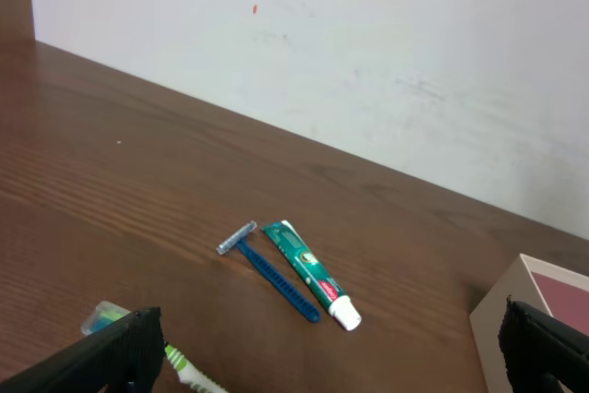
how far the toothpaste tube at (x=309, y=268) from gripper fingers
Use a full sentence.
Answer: The Euclidean distance from the gripper fingertips to the toothpaste tube at (x=309, y=268) is 23.9 cm.
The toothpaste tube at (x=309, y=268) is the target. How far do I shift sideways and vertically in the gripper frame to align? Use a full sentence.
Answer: The in-plane displacement from the gripper axis to the toothpaste tube at (x=309, y=268) amounts to 1.6 cm to the left and 13.3 cm down.
